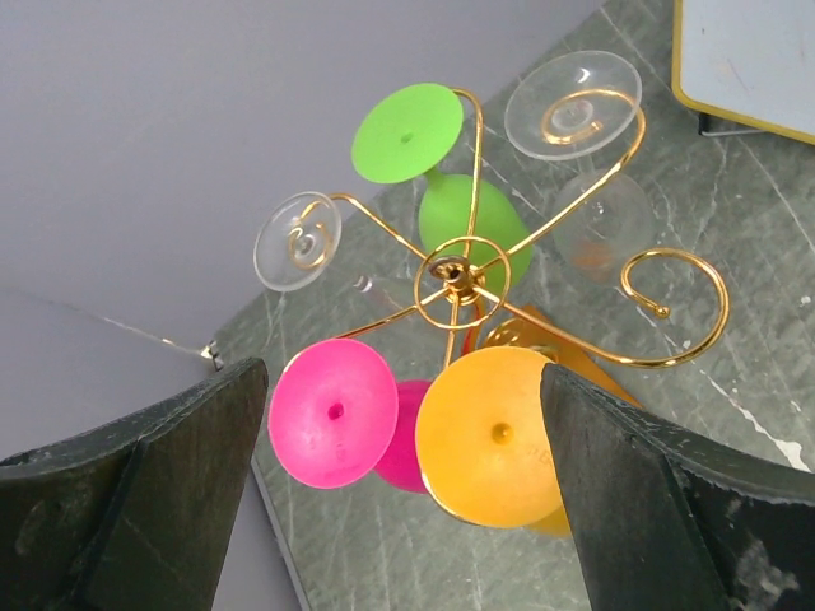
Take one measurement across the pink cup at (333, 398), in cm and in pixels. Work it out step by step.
Actual size ≈ 7.4 cm
Opposite edges: (333, 339), (333, 488)
Size in the image = 488 - 339 = 149 px
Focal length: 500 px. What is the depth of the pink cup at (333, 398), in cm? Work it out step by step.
Distance = focal length × actual size / size in the image = 500 × 7.4 / 149 = 24.8 cm
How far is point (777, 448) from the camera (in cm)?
44.2
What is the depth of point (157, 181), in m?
0.589
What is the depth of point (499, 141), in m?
0.703
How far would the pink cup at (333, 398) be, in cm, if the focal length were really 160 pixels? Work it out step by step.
Distance = focal length × actual size / size in the image = 160 × 7.4 / 149 = 7.9 cm
